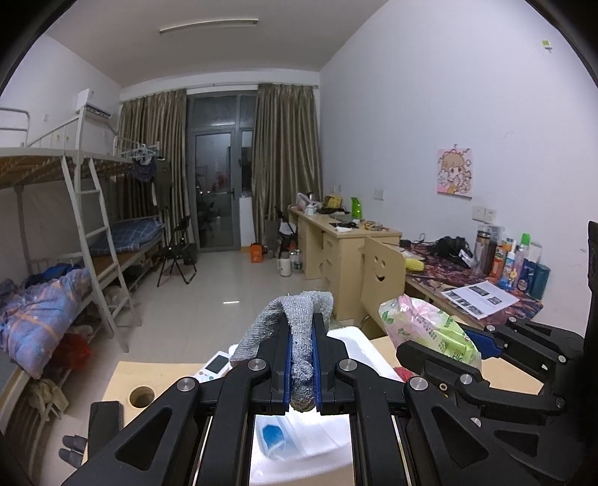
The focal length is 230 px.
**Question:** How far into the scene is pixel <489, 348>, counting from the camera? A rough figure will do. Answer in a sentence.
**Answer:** The depth is 10 cm.

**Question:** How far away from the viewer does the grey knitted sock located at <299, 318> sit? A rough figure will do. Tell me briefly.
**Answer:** Roughly 11 cm.

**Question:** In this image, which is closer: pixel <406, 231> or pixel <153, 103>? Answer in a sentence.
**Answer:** Pixel <406, 231> is closer to the camera.

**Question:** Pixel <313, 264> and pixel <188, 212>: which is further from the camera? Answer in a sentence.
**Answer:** Pixel <188, 212> is farther.

